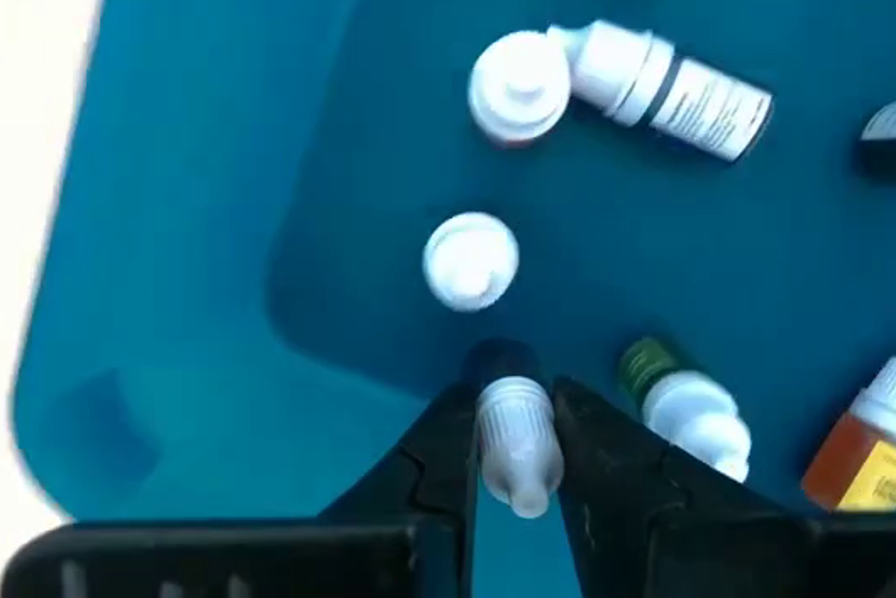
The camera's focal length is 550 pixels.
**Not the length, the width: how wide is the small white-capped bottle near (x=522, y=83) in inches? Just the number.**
0.8

